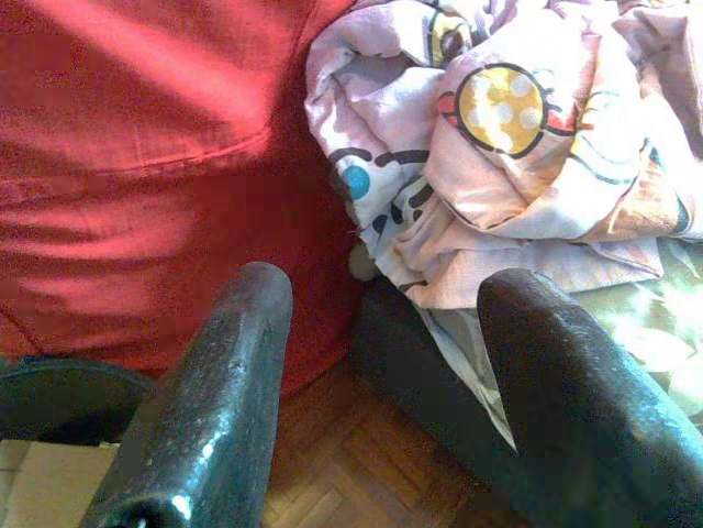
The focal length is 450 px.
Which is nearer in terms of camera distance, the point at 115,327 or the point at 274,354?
the point at 274,354

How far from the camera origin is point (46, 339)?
1.231 ft

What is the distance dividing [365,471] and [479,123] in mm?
505

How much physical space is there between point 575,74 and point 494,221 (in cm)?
12.8

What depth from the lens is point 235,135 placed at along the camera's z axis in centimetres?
33.1

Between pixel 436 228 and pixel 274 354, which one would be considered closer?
pixel 274 354

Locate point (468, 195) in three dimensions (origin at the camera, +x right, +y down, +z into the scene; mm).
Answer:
(82, -48, 311)

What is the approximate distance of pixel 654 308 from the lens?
0.324 metres

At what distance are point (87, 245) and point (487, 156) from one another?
29.3cm

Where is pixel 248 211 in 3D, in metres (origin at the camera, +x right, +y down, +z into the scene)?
(-0.096, -0.048, 0.411)

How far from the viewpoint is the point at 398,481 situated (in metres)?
0.618

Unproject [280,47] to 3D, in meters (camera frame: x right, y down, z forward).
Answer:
(-0.053, -0.161, 0.328)

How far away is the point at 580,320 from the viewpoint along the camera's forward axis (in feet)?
0.245

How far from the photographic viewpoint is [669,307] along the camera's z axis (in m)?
0.323

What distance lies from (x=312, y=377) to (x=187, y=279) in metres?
0.318

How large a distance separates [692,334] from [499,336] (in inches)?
12.24

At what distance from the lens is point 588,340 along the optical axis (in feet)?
0.227

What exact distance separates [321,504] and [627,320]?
1.509 feet

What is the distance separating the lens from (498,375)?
98 millimetres

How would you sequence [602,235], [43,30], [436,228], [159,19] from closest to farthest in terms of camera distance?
[43,30]
[159,19]
[602,235]
[436,228]

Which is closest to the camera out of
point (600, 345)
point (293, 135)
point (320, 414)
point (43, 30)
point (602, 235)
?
point (600, 345)

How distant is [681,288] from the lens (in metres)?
0.325

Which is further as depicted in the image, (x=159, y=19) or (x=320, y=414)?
(x=320, y=414)
